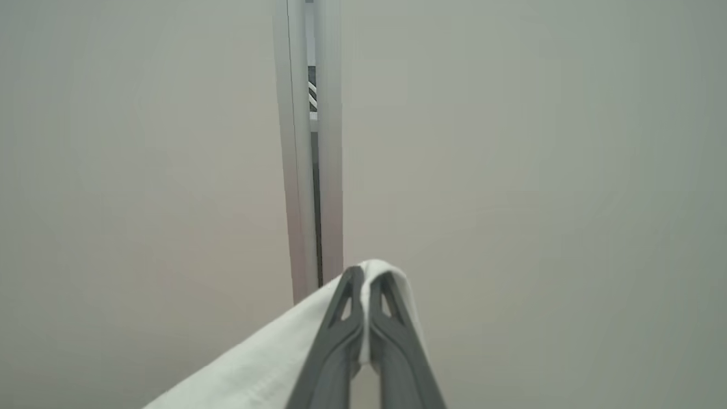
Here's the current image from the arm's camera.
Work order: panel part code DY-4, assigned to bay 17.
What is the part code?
DY-4
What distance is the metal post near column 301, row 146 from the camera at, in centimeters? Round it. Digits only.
45
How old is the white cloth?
Can't tell from the photo.
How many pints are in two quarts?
Four pints.
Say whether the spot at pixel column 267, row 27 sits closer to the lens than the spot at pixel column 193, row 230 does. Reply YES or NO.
YES
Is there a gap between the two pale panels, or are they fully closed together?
There's a narrow gap.
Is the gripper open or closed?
The gripper is closed, pinching white fabric.
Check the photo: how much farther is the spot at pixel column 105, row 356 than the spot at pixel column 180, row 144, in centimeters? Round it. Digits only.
10
